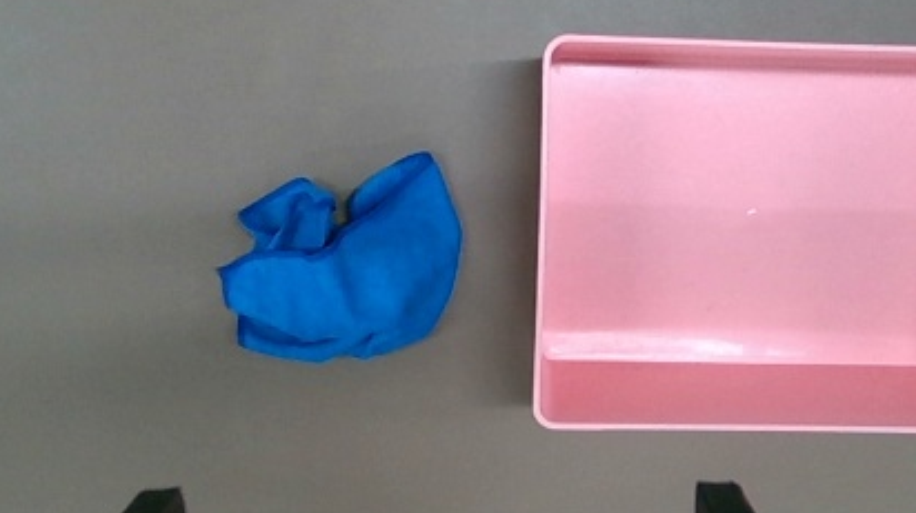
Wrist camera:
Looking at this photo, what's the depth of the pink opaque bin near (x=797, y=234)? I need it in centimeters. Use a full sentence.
The range from the camera to the pink opaque bin near (x=797, y=234) is 61.9cm.
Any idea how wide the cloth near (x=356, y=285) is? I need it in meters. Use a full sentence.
The physical width of the cloth near (x=356, y=285) comes out to 0.118m.
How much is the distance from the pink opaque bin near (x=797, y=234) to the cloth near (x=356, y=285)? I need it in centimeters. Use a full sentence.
In the real scene, the pink opaque bin near (x=797, y=234) and the cloth near (x=356, y=285) are separated by 31.5cm, point to point.
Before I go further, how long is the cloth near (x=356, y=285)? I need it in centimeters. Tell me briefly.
The length of the cloth near (x=356, y=285) is about 16.9cm.
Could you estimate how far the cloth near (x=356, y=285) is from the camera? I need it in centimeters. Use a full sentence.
Relative to the camera, the cloth near (x=356, y=285) sits at a depth of 58.1cm.
